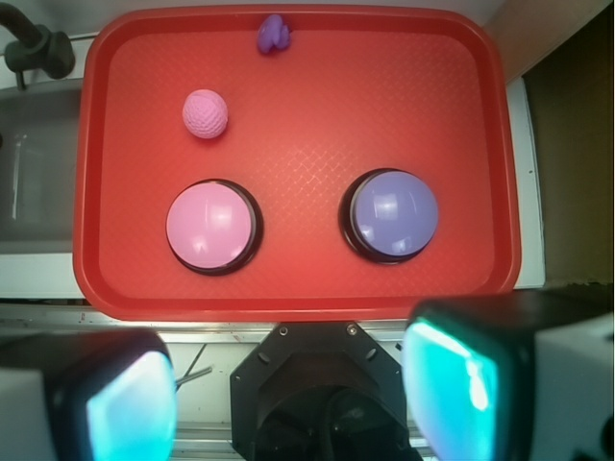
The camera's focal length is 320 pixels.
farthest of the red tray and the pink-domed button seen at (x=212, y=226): red tray
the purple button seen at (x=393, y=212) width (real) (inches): 3
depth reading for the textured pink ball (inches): 11
